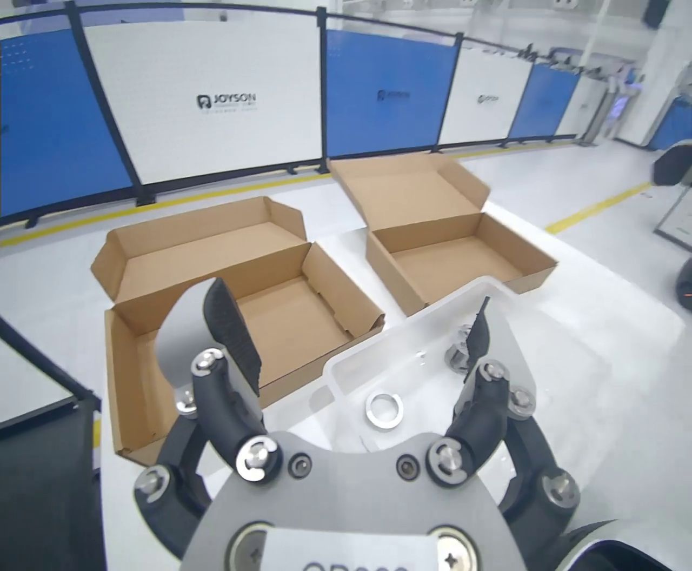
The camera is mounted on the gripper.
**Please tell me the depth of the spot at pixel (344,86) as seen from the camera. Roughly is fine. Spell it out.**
One hundred eighty-five centimetres.

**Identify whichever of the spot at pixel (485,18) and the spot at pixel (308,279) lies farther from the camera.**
The spot at pixel (485,18).

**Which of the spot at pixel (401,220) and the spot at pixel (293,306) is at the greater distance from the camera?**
The spot at pixel (401,220).

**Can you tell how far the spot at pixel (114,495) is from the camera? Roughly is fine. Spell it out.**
Twenty-six centimetres.

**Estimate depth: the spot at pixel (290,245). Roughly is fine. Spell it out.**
Fifty-two centimetres.

